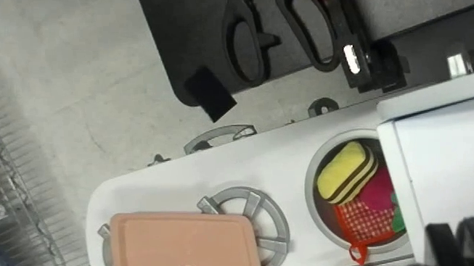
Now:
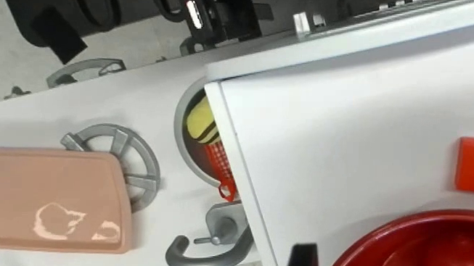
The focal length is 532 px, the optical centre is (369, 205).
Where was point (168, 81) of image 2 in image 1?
[299, 142]
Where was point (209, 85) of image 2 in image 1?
[382, 127]
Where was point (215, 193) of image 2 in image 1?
[345, 255]
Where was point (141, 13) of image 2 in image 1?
[289, 67]
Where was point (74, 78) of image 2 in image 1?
[210, 144]
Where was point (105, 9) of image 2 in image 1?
[256, 64]
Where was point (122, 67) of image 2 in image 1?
[254, 131]
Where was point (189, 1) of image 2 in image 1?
[346, 46]
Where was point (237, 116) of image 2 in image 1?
[413, 159]
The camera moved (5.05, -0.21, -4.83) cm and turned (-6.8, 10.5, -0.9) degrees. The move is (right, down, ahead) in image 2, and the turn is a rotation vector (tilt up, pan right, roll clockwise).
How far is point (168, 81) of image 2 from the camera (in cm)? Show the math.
In image 1: (299, 142)
Lens distortion: small
Without the rotation = (299, 142) rotated by (6.8, -10.5, 0.9) degrees = (195, 70)
Disparity in x = 195 - 168 = 27 px
Pixels from centre = 195 - 369 = -174 px
Depth = (focal length * move right - pixels from centre * move ahead) / disparity = (532 * 5.05 - (-174) * (-4.83)) / 27 = (2686.6 - 840.42) / 27 = 1846.18 / 27 = 68.4 cm
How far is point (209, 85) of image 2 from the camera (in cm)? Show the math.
In image 1: (382, 127)
Lens distortion: small
Without the rotation = (382, 127) rotated by (6.8, -10.5, 0.9) degrees = (285, 59)
Disparity in x = 285 - 209 = 76 px
Pixels from centre = 285 - 369 = -84 px
Depth = (focal length * move right - pixels from centre * move ahead) / disparity = (532 * 5.05 - (-84) * (-4.83)) / 76 = (2686.6 - 405.72) / 76 = 2280.88 / 76 = 30.0 cm
